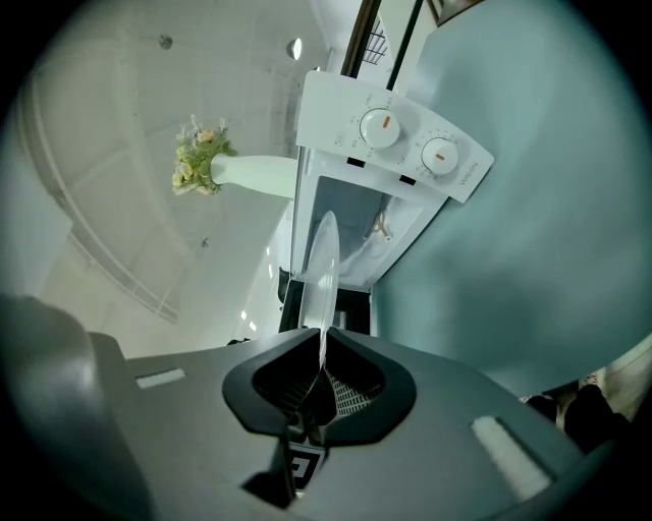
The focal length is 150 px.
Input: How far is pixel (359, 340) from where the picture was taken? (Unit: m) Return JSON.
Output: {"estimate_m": 0.086}
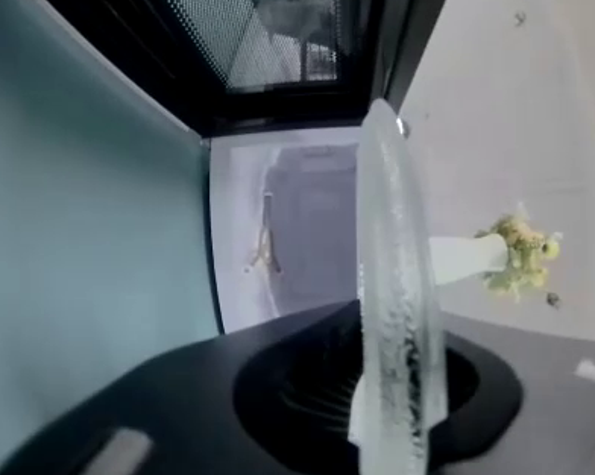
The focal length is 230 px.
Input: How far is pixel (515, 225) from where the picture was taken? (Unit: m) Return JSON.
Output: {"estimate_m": 0.309}
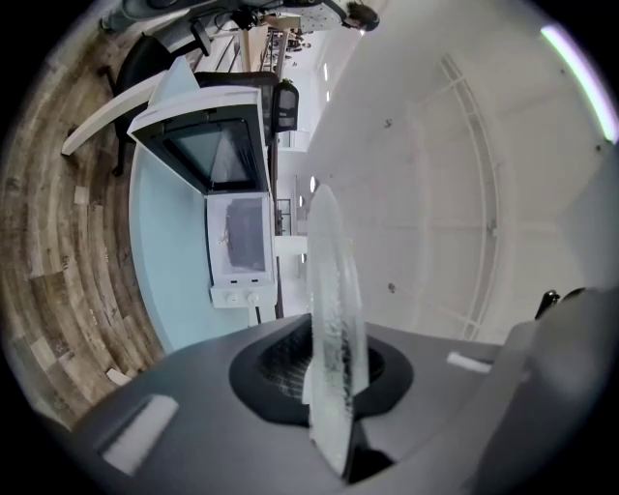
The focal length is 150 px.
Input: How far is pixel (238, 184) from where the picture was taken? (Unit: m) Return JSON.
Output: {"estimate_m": 0.415}
